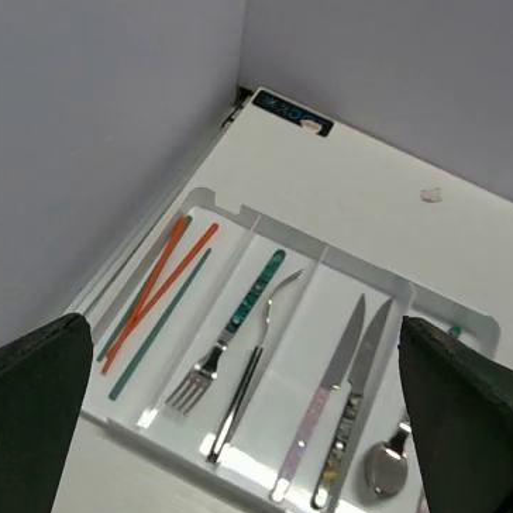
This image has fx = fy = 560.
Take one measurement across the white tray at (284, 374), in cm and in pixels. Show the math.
Physical span ≈ 27.4 cm
Edges: (227, 498), (341, 252)
Span in pixels = sqrt((341 - 227)^2 + (498 - 252)^2) = 271 px
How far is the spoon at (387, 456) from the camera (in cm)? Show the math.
Physical span ≈ 3.7 cm
Edges: (367, 455), (407, 457)
Span in pixels = sqrt((407 - 367)^2 + (457 - 455)^2) = 40 px
Distance from the camera = focal length * physical span / span in pixels = 560 * 3.7 / 40 = 51.8 cm
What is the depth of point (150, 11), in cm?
47.1
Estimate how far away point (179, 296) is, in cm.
56.8
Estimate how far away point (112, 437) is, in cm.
49.4
